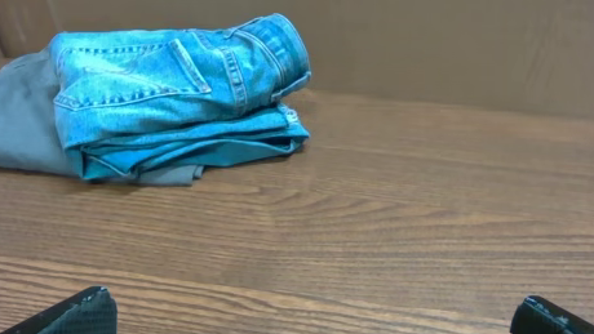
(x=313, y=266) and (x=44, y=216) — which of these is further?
(x=44, y=216)

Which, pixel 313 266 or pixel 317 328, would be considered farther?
pixel 313 266

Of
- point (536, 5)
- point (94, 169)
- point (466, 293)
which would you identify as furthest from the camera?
point (536, 5)

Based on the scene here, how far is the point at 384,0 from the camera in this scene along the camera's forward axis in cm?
53.0

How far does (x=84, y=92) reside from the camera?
38.6cm

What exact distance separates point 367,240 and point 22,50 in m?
0.62

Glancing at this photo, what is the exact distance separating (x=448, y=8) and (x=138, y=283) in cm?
47.2

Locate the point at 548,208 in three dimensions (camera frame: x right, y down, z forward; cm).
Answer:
(24.7, 4.1, 39.9)

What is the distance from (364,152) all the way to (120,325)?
11.79 inches

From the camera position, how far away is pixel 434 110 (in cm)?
57.8

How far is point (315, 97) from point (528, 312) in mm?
529

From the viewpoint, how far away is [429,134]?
0.52 meters

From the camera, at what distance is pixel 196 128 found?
0.40m

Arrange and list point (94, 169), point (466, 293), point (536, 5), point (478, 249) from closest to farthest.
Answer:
point (466, 293)
point (478, 249)
point (94, 169)
point (536, 5)

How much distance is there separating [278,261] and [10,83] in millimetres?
375

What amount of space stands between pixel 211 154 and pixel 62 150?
0.14 metres

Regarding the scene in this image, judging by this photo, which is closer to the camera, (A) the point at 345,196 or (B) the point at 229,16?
(A) the point at 345,196

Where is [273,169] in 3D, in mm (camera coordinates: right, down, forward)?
(-24, 3, 439)

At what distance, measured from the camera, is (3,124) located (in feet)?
1.37

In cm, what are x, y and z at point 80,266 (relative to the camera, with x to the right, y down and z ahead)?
(-16.0, 7.4, 31.8)

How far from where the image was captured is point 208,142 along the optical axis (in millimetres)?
405

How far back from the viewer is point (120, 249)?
0.34 metres

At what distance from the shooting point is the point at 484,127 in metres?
0.54
